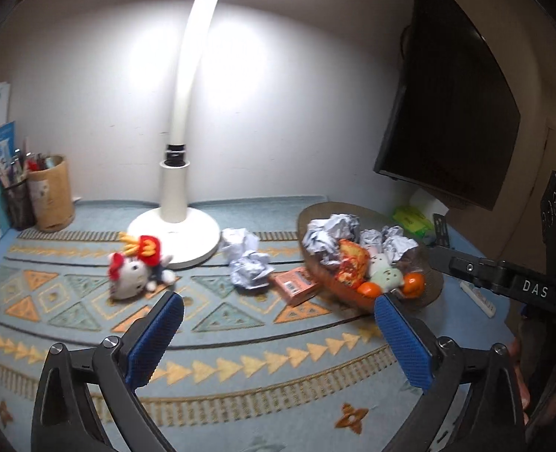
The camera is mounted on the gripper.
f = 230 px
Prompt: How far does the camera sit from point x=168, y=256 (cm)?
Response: Roughly 26.9 cm from the viewpoint.

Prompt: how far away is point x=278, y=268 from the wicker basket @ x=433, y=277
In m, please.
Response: I get 0.268 m.

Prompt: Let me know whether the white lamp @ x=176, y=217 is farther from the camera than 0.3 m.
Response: Yep.

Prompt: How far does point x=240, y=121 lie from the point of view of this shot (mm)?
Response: Maybe 385 mm.

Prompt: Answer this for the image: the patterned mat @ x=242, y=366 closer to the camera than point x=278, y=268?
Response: Yep.

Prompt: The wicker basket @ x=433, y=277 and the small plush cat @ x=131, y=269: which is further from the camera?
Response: The wicker basket is further.

